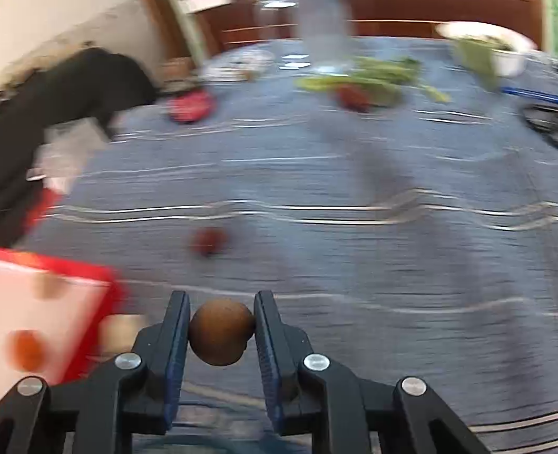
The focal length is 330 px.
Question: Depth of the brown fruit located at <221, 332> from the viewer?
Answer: 107 millimetres.

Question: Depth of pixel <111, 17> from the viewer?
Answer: 1176 millimetres.

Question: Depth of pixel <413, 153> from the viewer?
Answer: 264 millimetres.

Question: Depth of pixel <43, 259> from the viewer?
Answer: 238 millimetres.

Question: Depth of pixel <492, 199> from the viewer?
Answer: 221 millimetres.

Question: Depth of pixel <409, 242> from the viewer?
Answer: 213 millimetres.

